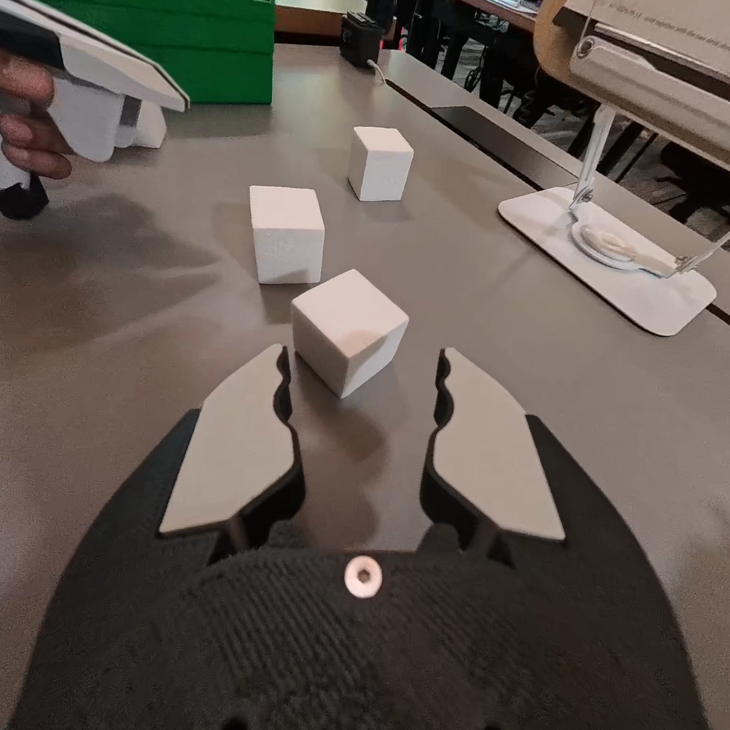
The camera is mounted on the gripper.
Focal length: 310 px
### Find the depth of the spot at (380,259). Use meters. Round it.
0.28 meters.

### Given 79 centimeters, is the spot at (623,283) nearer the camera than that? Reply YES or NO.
YES.

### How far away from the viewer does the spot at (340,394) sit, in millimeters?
189 millimeters.

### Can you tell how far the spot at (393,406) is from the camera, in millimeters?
200 millimeters.

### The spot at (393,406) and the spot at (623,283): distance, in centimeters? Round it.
30 centimeters.

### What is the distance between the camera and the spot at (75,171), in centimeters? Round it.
27 centimeters.

